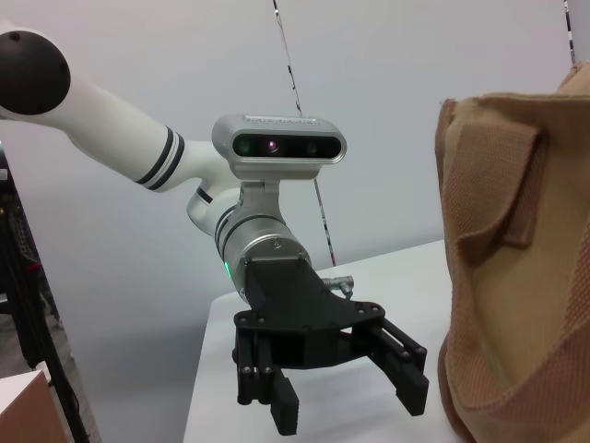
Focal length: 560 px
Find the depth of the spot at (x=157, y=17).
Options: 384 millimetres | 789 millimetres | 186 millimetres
789 millimetres
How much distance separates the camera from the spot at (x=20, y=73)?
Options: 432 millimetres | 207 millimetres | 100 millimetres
432 millimetres
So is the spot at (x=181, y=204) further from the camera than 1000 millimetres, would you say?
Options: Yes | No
No
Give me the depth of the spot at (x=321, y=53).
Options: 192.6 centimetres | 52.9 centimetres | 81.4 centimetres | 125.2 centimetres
81.4 centimetres
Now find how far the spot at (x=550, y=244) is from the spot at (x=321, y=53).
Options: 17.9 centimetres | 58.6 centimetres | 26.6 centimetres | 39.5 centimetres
58.6 centimetres
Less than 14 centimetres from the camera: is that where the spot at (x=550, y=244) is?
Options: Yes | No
No
